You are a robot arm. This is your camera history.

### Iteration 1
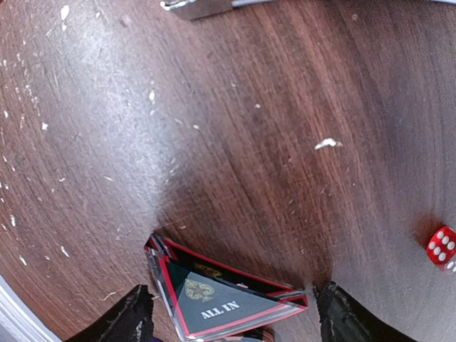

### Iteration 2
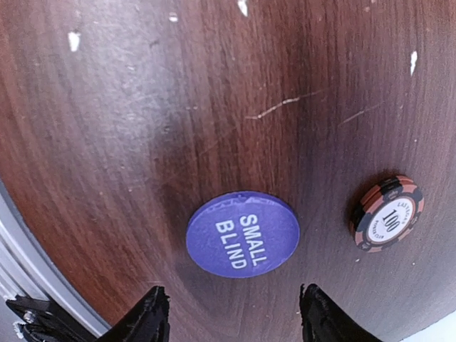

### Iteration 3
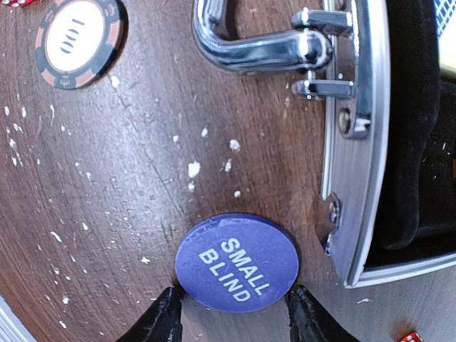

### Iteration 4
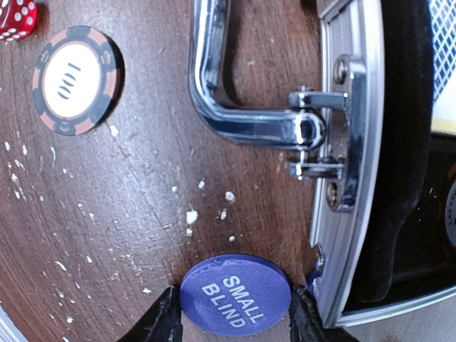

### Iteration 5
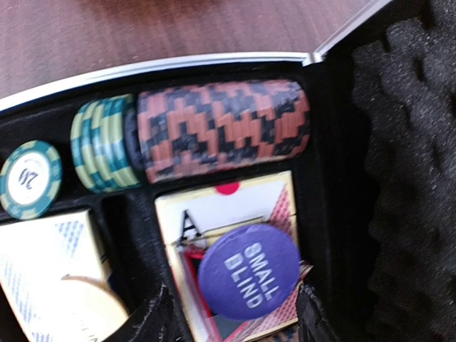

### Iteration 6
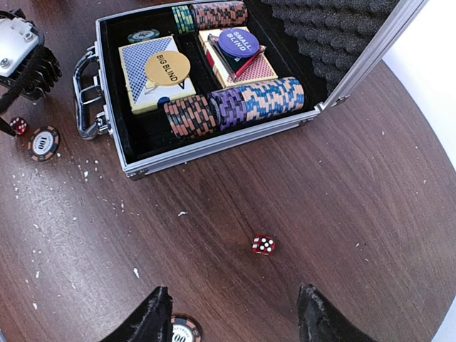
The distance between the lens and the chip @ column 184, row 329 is 17.5 centimetres.
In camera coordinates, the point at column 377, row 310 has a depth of 22.1 centimetres.
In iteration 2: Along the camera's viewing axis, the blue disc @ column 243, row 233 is 9.3 centimetres out.
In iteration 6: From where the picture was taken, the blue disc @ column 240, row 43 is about 24.4 centimetres away.
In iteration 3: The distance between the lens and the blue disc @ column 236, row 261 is 8.2 centimetres.
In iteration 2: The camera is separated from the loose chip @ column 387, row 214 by 9.0 centimetres.
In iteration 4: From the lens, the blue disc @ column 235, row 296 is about 8.5 centimetres away.
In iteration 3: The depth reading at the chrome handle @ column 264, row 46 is 4.8 centimetres.
